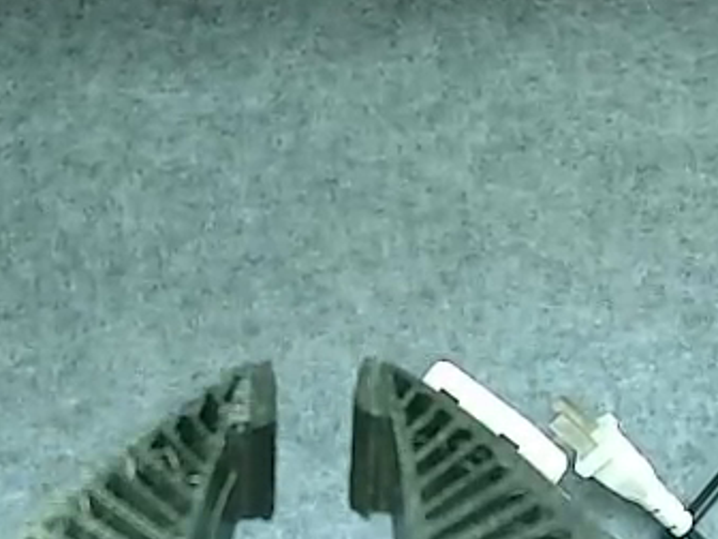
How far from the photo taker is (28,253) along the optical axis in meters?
0.312

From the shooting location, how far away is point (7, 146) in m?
0.318

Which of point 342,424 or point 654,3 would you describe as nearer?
point 342,424

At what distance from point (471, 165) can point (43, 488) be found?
6.74 inches

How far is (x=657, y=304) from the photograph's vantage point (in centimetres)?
32.2

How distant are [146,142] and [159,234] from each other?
32mm

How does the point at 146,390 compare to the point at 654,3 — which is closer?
the point at 146,390

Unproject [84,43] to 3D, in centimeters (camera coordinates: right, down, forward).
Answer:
(-9.4, -7.8, 32.7)

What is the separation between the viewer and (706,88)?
34.0cm

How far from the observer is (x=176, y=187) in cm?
31.9

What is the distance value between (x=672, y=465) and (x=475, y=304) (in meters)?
0.079

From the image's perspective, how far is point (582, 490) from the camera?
12.00 inches

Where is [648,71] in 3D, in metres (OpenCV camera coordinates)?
(0.102, -0.070, 0.340)

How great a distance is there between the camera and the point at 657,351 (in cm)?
31.9

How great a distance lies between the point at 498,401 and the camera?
1.022ft

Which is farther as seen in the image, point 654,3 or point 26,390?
point 654,3

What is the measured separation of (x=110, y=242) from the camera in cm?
31.4

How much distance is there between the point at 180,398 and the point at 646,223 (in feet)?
0.541

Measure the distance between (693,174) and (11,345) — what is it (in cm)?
23.3

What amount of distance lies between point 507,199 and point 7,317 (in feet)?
0.550

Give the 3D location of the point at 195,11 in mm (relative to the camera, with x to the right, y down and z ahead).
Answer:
(-57, -90, 332)
